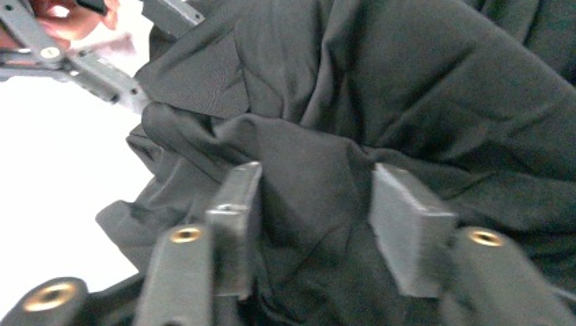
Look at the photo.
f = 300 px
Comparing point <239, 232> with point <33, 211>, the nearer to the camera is point <239, 232>.
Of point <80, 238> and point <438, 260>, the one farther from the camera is point <80, 238>.
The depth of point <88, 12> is 194mm.
